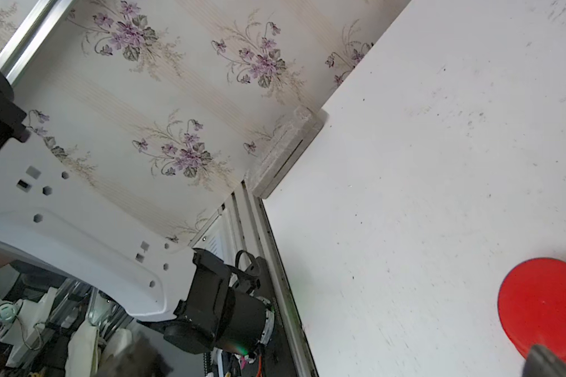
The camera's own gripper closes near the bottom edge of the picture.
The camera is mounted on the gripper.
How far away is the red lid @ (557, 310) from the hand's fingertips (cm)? About 21.7 cm
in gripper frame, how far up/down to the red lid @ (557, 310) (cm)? Down: 11.0 cm
